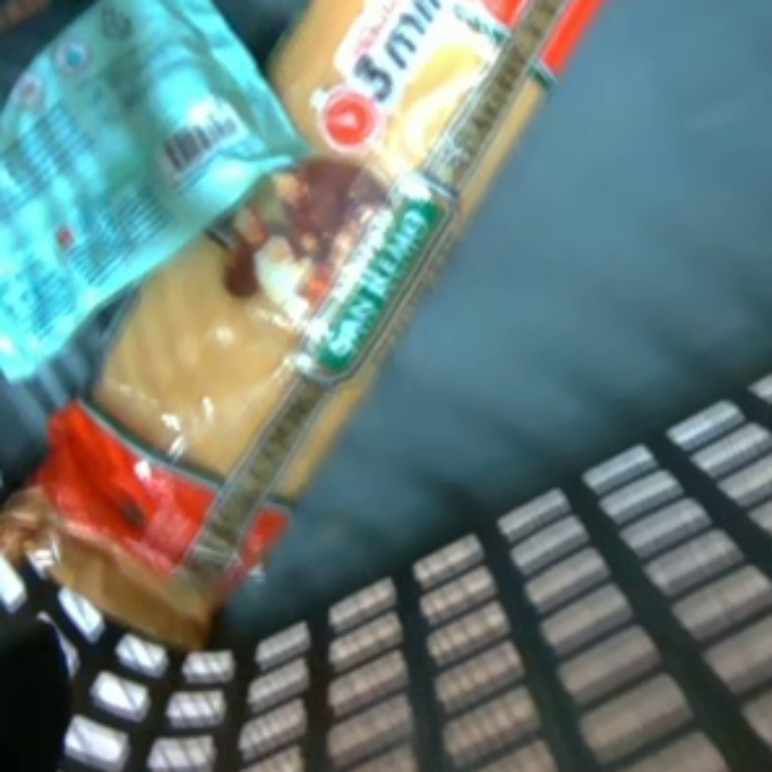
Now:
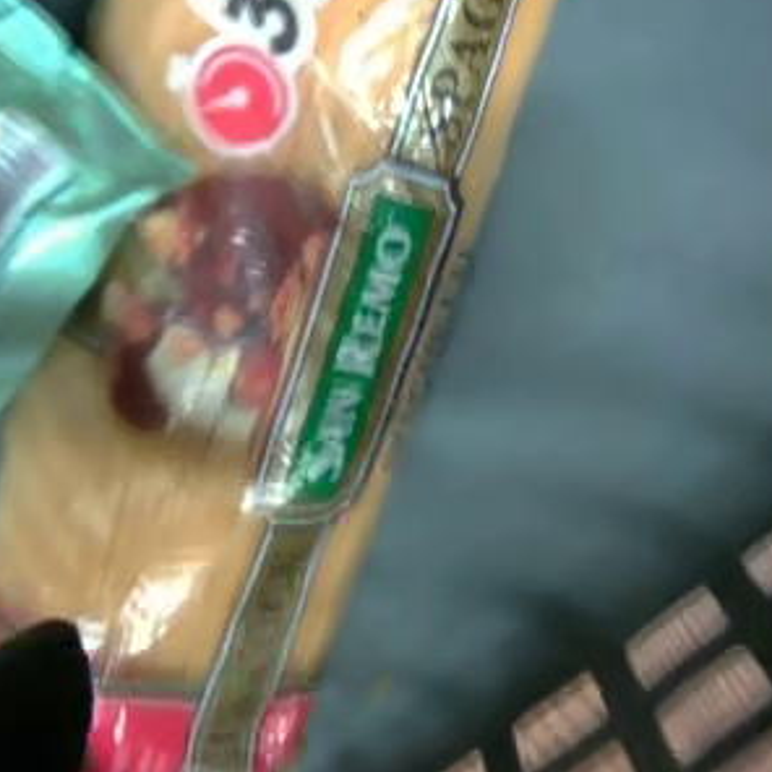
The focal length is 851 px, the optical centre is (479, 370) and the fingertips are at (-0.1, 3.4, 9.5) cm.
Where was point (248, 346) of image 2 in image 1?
[316, 259]
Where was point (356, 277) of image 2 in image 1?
[387, 235]
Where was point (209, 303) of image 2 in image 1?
[301, 229]
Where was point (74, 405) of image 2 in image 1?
[198, 277]
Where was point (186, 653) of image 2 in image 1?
[221, 456]
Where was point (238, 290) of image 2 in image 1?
[320, 226]
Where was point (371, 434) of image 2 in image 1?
[372, 334]
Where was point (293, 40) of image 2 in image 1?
[386, 96]
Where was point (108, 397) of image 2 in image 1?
[221, 275]
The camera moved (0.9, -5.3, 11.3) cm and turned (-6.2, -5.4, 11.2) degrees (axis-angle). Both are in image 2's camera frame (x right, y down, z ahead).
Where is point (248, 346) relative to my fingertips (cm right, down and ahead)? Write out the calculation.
Match in image 1: (316, 259)
Lens distortion: small
Without the rotation = (316, 259) rotated by (6.2, 5.4, -11.2) degrees = (368, 193)
Disparity in y = 193 - 346 = -153 px
Pixels from centre = 193 - 370 = -177 px
Depth = (focal length * move down - pixels from centre * move ahead) / disparity = (851 * (-5.3) - (-177) * 11.3) / (-153) = (-4510.3 - (-2000.1)) / (-153) = -2510.2 / (-153) = 16.4 cm
Right of the camera = (x - centre x) * depth / focal length = (248 - 479) * 16.4 / 851 = -4.5 cm
Down from the camera = (y - centre y) * depth / focal length = (346 - 370) * 16.4 / 851 = -0.5 cm
Offset = (right, down, depth) - fingertips = (-4.5, -0.5, 16.4) - (-0.1, 3.4, 9.5) = (-4.4, -3.9, 6.9) cm
Between the fingers? no
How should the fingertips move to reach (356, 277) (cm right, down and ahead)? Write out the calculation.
Match in image 1: (387, 235)
Lens distortion: small
Without the rotation = (387, 235) rotated by (6.2, 5.4, -11.2) degrees = (432, 154)
Disparity in y = 154 - 277 = -123 px
Pixels from centre = 154 - 370 = -216 px
Depth = (focal length * move down - pixels from centre * move ahead) / disparity = (851 * (-5.3) - (-216) * 11.3) / (-123) = (-4510.3 - (-2440.8)) / (-123) = -2069.5 / (-123) = 16.8 cm
Right of the camera = (x - centre x) * depth / focal length = (356 - 479) * 16.8 / 851 = -2.4 cm
Down from the camera = (y - centre y) * depth / focal length = (277 - 370) * 16.8 / 851 = -1.8 cm
Offset = (right, down, depth) - fingertips = (-2.4, -1.8, 16.8) - (-0.1, 3.4, 9.5) = (-2.3, -5.2, 7.3) cm
Between the fingers? no
